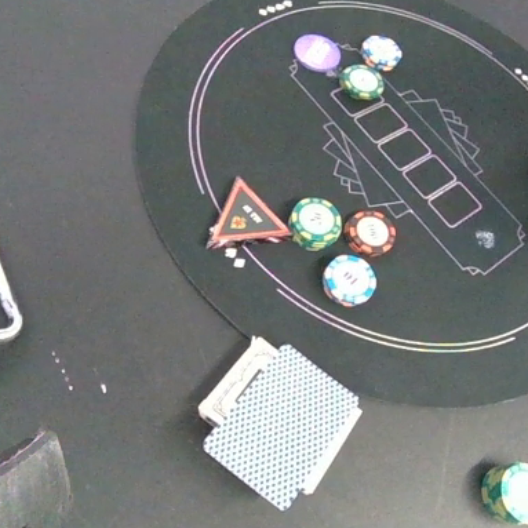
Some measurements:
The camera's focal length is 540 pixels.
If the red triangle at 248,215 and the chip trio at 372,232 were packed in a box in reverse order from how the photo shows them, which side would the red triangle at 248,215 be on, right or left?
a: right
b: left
a: right
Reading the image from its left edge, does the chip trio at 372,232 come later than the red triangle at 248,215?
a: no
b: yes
b: yes
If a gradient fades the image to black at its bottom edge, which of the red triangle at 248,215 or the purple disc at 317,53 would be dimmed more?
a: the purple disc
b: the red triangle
b: the red triangle
